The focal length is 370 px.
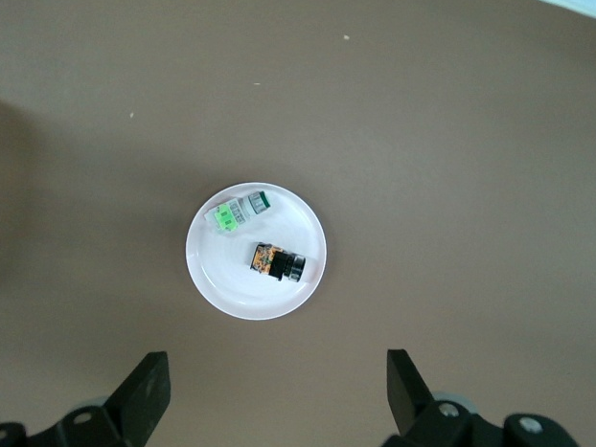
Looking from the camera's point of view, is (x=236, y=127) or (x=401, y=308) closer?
(x=236, y=127)

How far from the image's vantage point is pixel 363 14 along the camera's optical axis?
1.522 ft

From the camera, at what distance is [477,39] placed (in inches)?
18.44

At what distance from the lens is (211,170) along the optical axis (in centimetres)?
48.9

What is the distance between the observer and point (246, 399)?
53.1cm

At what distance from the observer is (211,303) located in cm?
51.3

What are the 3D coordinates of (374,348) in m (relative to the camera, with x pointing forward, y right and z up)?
(0.522, 0.108, -0.177)

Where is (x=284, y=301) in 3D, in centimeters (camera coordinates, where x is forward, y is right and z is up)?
(50.2, -1.9, -10.5)

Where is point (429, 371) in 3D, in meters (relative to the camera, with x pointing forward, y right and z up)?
(0.527, 0.189, -0.213)

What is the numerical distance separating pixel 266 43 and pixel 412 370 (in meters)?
0.45

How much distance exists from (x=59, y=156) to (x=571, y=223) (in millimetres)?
693

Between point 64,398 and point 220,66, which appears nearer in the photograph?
point 220,66

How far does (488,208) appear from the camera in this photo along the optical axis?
1.629 ft

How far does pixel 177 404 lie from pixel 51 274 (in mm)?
253

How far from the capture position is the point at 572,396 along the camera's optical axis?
534 millimetres

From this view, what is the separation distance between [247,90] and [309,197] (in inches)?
6.28

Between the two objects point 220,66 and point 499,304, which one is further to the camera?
point 499,304

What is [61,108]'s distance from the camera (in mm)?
476

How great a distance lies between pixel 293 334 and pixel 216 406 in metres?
0.16

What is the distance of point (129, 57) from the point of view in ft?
1.54

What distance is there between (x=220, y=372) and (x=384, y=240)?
0.971ft
